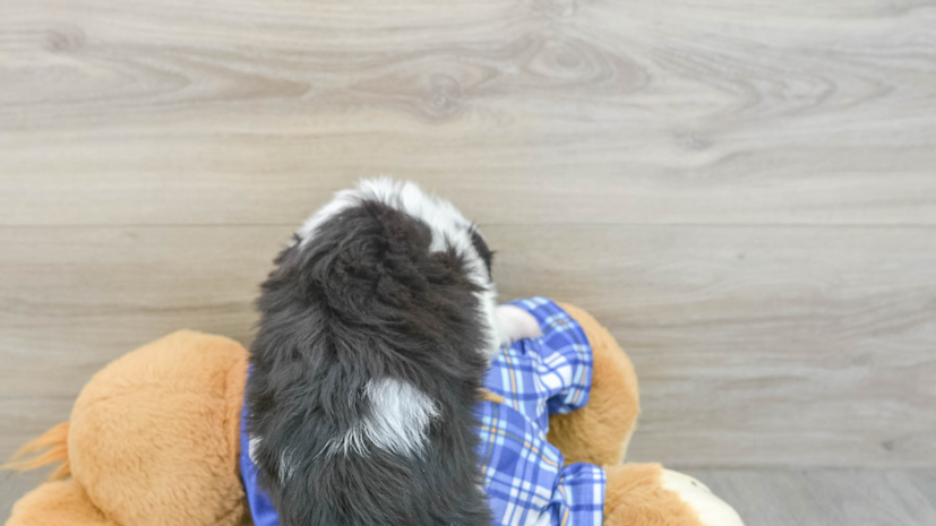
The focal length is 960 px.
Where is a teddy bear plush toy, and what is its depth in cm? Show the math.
Position in the image: (531, 484)
Edge pixels: (16, 456), (735, 512)
Size in pixels = √((735 − 16)² + (512 − 456)²) = 721 px
True size ≈ 41.9 cm
Depth = focal length × true size / size in pixels = 960 × 41.9 / 721 = 55.8 cm
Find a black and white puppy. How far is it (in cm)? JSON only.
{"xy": [387, 423], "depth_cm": 43.3}
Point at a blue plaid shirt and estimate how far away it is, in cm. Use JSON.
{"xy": [515, 454], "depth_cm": 52.4}
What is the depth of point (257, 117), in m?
0.586
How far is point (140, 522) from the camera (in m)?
0.562
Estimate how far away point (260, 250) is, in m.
0.620
